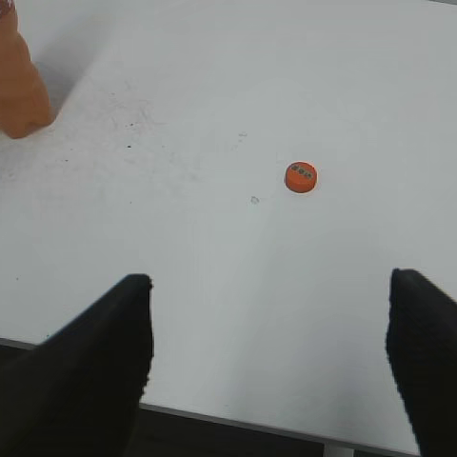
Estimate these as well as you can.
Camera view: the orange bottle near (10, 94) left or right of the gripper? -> left
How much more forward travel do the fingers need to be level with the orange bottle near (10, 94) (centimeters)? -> 30.6
